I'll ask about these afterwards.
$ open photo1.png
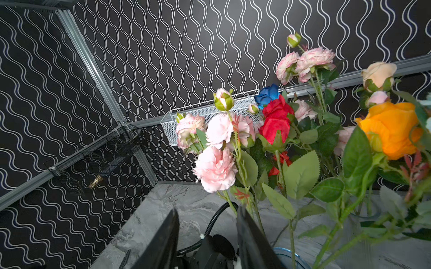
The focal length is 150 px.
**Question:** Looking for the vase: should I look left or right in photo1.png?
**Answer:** Right

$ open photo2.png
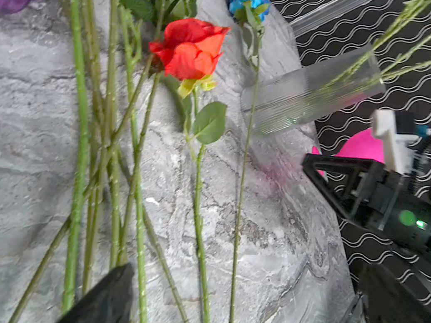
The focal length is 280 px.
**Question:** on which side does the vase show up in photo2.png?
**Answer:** Right

